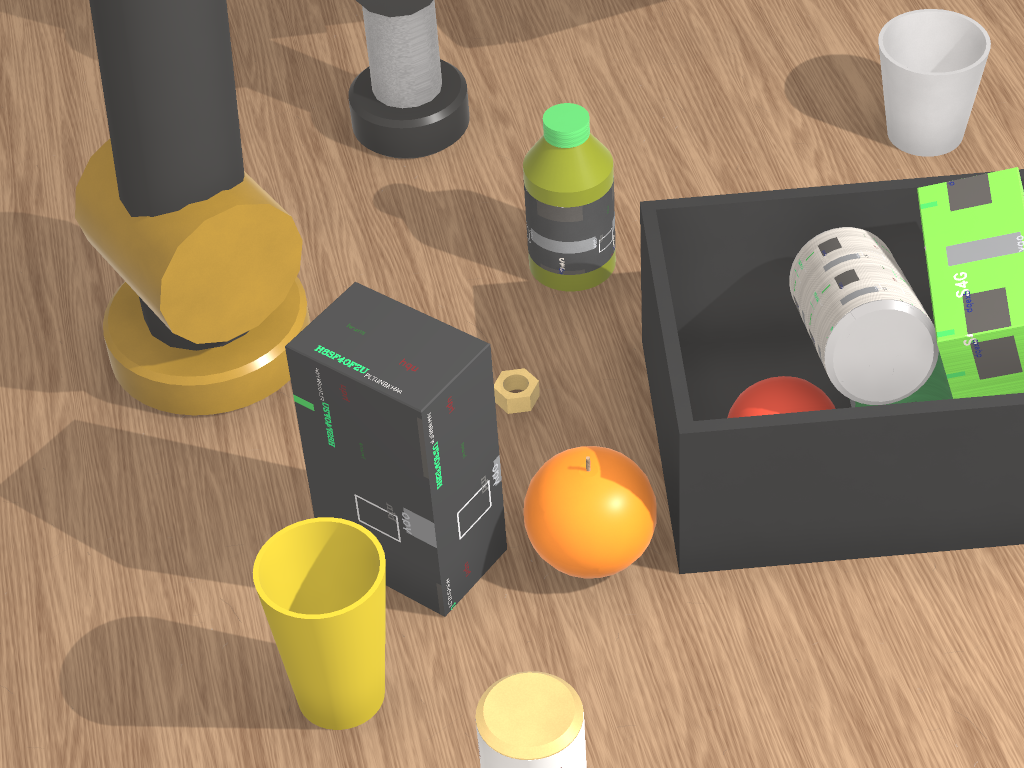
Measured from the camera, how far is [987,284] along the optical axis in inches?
49.85

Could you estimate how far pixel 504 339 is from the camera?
146.6 cm

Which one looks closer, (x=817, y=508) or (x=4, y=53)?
(x=817, y=508)

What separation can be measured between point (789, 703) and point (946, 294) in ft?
0.818

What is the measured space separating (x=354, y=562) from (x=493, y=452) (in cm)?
10.7

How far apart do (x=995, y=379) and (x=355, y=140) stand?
1.808 ft

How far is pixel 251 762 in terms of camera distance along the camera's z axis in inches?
48.66

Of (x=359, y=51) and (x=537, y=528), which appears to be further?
(x=359, y=51)

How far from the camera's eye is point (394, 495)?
1250mm

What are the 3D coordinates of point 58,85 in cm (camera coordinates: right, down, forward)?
(-34.4, -22.7, 169.0)

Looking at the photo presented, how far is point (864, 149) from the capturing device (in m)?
1.586

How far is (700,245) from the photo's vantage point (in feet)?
4.562

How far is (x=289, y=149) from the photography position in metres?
1.620

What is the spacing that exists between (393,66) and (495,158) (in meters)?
0.100

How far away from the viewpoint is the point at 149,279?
1350 millimetres

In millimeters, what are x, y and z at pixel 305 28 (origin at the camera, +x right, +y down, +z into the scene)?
(-160, -276, 1725)

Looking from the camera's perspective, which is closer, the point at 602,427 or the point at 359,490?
the point at 359,490
